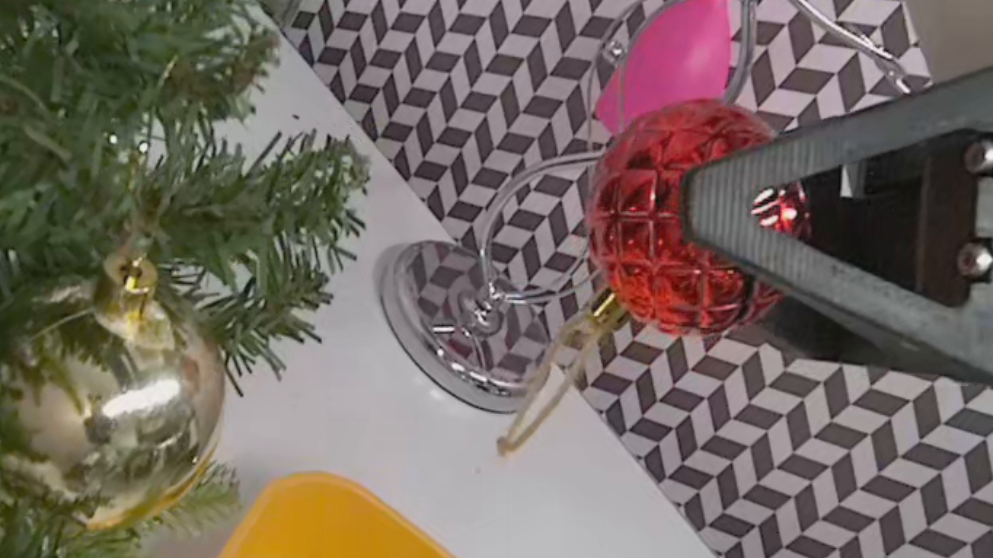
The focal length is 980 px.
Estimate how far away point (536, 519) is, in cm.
66.8
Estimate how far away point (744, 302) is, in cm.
23.3
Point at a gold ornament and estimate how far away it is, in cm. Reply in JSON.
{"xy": [117, 378], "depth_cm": 20.6}
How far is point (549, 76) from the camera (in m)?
0.792
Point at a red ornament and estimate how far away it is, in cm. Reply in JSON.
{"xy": [680, 286], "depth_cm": 23.6}
